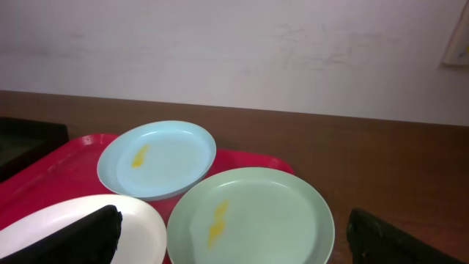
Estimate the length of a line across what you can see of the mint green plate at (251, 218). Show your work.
Physical size ≈ 18.5 cm
Opposite edges: (171, 215), (331, 215)
Apparent size = 331 − 171 = 160 px
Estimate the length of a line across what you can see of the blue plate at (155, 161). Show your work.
Physical size ≈ 18.4 cm
Opposite edges: (99, 180), (214, 141)
Apparent size = √((214 − 99)² + (180 − 141)²) = 121 px
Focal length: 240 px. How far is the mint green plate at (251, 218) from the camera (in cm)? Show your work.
Distance = focal length × physical size / apparent size = 240 × 18.5 / 160 = 27.8 cm
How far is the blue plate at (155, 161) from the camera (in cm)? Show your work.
Distance = focal length × physical size / apparent size = 240 × 18.4 / 121 = 36.5 cm
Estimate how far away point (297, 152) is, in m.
0.455
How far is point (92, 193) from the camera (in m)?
0.348
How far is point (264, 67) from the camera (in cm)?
58.4
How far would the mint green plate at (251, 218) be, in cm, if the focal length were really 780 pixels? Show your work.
Distance = focal length × physical size / apparent size = 780 × 18.5 / 160 = 90.2 cm
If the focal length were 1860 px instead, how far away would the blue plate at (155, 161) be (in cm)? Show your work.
Distance = focal length × physical size / apparent size = 1860 × 18.4 / 121 = 282.8 cm
